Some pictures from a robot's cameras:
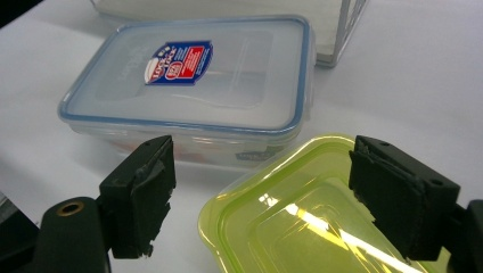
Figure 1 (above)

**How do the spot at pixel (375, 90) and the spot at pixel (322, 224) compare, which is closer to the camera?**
the spot at pixel (322, 224)

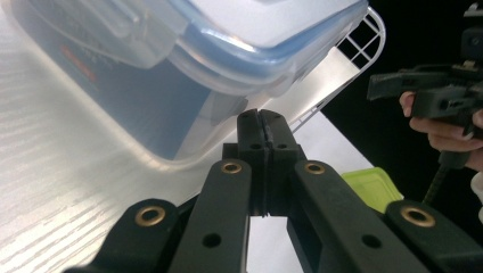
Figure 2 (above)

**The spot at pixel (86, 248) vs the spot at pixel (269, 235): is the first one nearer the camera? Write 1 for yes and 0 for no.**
1

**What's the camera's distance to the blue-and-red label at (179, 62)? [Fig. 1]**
about 205mm

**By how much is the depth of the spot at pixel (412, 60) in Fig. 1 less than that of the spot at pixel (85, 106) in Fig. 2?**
62mm

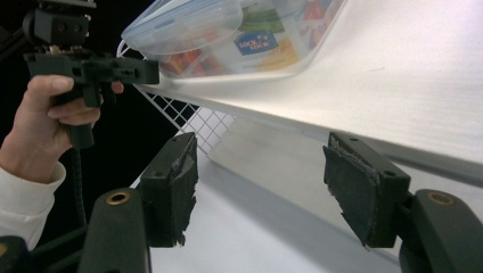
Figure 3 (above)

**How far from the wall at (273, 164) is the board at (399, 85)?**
about 269mm

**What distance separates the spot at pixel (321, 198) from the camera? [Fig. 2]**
about 64mm

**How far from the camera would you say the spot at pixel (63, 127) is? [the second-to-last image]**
about 283mm

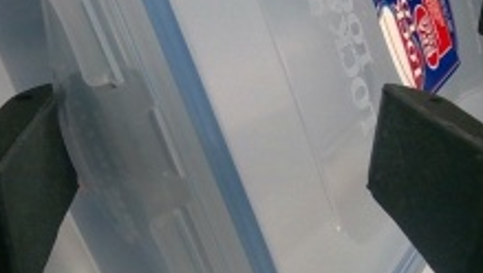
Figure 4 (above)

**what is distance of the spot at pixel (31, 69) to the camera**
about 127mm

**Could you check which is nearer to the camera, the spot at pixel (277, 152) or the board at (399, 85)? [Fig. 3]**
the board at (399, 85)

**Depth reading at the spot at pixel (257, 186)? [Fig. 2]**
about 90mm

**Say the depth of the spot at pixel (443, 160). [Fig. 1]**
about 194mm

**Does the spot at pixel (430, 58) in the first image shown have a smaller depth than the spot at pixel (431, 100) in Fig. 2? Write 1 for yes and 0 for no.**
0

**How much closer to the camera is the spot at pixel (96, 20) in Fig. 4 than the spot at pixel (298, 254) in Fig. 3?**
215mm

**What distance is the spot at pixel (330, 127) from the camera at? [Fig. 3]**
about 116mm

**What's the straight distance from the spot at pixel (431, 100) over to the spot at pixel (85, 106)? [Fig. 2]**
about 368mm

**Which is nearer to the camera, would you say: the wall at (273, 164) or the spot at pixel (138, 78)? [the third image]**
the spot at pixel (138, 78)

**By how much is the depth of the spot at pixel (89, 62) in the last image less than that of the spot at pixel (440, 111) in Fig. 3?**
24mm

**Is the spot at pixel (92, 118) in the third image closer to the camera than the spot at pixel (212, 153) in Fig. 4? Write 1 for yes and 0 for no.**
0

